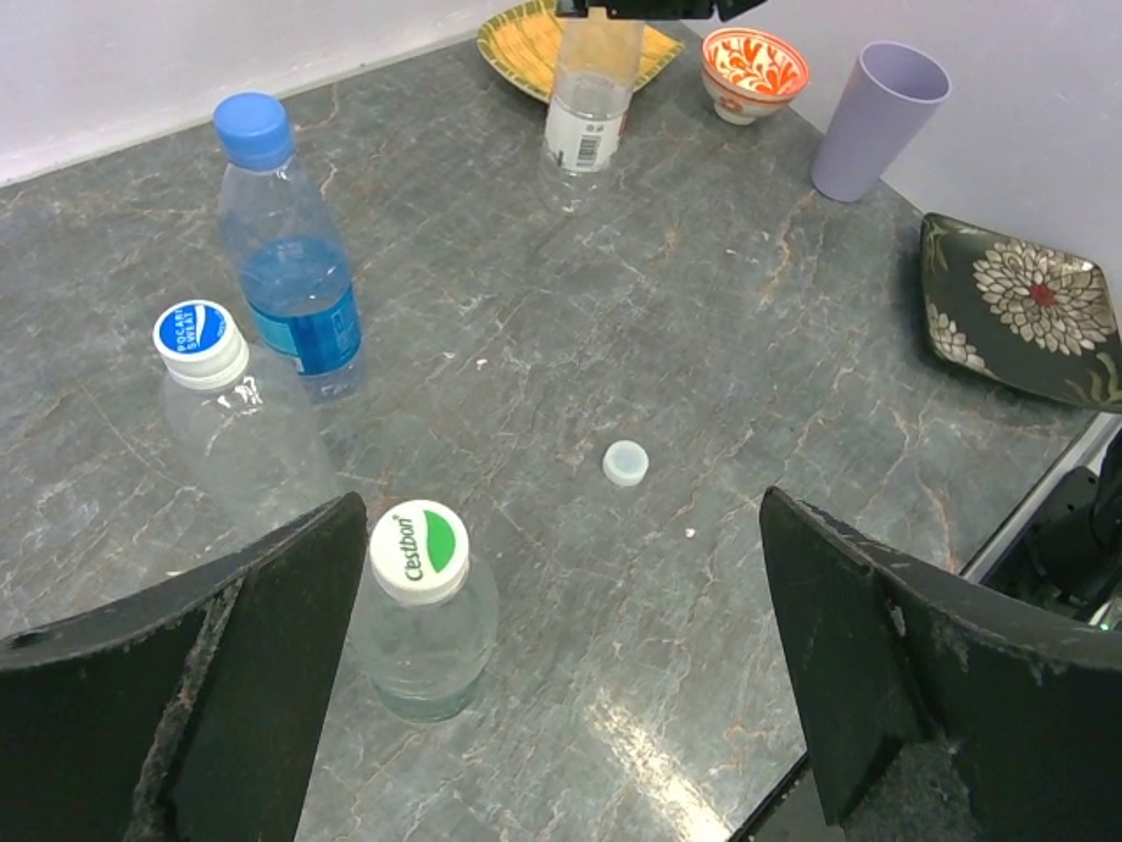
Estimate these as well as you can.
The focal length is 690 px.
Side to side, the width of the blue-labelled bottle @ [283, 237] is about 6cm.
The 3D distance between the yellow plate @ [519, 39] and the very short bottle @ [426, 604] comes to 68cm.
In the comparison between the yellow plate @ [519, 39] and the blue-labelled bottle @ [283, 237], the closer to the camera is the blue-labelled bottle.
Out of the dark floral plate @ [1019, 311] and the white cap @ [418, 542], closest to the camera is the white cap.
